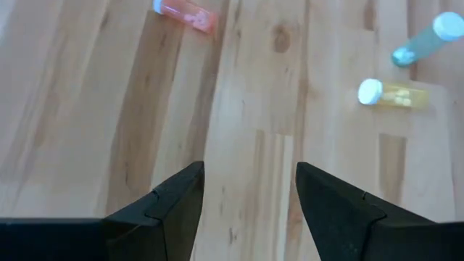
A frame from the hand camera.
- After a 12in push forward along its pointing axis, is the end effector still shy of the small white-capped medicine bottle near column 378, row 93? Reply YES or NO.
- NO.
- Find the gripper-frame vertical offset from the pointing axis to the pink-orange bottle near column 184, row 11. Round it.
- 9cm up.
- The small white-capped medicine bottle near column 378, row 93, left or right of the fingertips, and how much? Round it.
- 13cm to the right.
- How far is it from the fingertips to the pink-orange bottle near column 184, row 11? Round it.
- About 22cm.
